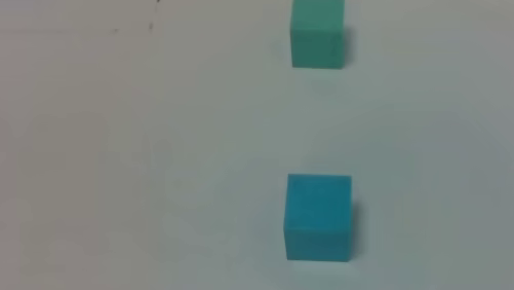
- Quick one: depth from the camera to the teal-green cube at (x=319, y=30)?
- Approximately 18.7 in.
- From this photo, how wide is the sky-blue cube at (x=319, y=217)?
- Approximately 1.6 in.
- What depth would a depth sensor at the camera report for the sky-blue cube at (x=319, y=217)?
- Approximately 14.8 in.
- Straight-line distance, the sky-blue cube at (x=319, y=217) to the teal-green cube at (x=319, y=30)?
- Approximately 6.8 in.
